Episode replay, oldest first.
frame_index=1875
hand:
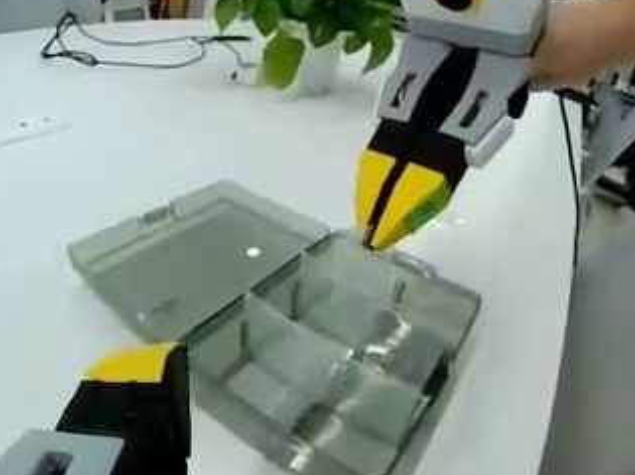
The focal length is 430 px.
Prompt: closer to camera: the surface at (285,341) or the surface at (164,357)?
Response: surface at (164,357)

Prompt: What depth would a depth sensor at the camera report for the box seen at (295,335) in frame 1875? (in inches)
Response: 9.0

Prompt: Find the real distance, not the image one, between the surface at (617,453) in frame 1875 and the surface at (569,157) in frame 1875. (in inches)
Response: 28.8

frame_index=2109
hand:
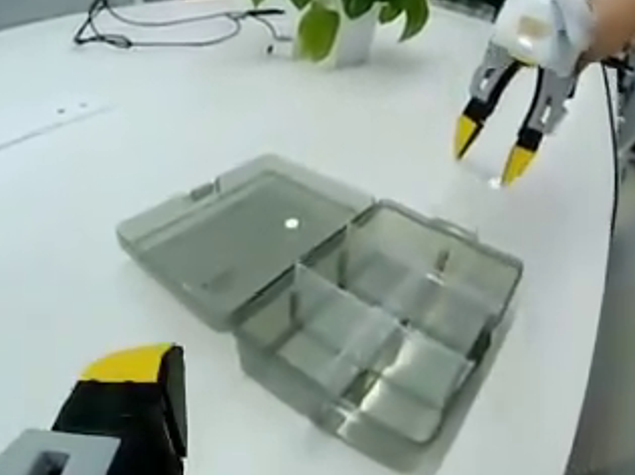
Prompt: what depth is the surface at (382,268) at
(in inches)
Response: 12.7

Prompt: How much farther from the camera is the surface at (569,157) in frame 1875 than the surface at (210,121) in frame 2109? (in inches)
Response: 10.7

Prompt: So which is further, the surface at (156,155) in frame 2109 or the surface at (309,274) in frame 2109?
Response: surface at (156,155) in frame 2109

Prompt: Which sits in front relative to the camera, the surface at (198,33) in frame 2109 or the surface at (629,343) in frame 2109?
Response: surface at (629,343) in frame 2109

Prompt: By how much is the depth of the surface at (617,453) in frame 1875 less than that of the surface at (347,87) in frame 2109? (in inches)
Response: 17.6

